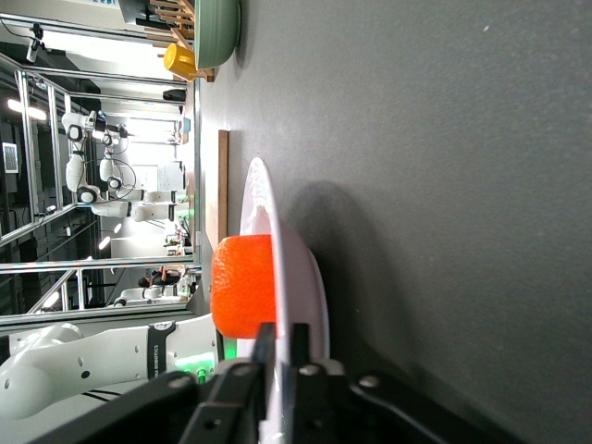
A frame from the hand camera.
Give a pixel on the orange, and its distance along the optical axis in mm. [243, 287], 190 millimetres
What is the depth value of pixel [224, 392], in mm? 105 millimetres
